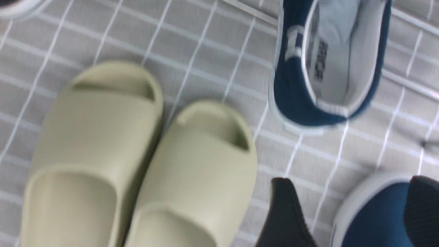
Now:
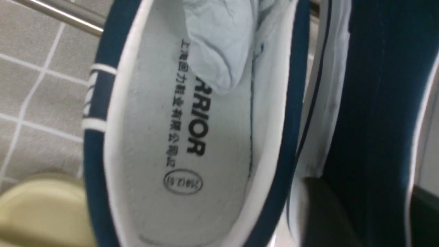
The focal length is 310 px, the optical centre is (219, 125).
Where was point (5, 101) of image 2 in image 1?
[177, 59]
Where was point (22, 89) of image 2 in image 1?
[187, 52]
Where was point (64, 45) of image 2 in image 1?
[212, 25]
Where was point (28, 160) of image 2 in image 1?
[191, 97]
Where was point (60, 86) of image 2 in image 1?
[210, 51]
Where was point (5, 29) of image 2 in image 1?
[176, 12]
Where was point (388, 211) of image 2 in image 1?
on the gripper
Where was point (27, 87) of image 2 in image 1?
[190, 51]
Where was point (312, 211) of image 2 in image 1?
on the gripper
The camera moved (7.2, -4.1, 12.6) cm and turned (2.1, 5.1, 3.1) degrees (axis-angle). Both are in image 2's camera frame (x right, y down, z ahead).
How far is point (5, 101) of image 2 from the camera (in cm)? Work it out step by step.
Match in image 1: (177, 59)
Lens distortion: small
Corrected for the turn = (177, 59) rotated by (-2.1, -5.1, -3.1) degrees = (146, 73)
Disparity in x = 146 - 5 = 141 px
Pixels from centre = 146 - 219 = -73 px
Depth = (focal length * move right - pixels from centre * move ahead) / disparity = (310 * 7.2 - (-73) * 12.6) / 141 = (2232 - (-919.8)) / 141 = 3151.8 / 141 = 22.4 cm
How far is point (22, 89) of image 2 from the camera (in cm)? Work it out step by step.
Match in image 1: (187, 52)
Lens distortion: small
Corrected for the turn = (187, 52) rotated by (-2.1, -5.1, -3.1) degrees = (156, 66)
Disparity in x = 156 - 22 = 134 px
Pixels from centre = 156 - 219 = -63 px
Depth = (focal length * move right - pixels from centre * move ahead) / disparity = (310 * 7.2 - (-63) * 12.6) / 134 = (2232 - (-793.8)) / 134 = 3025.8 / 134 = 22.6 cm
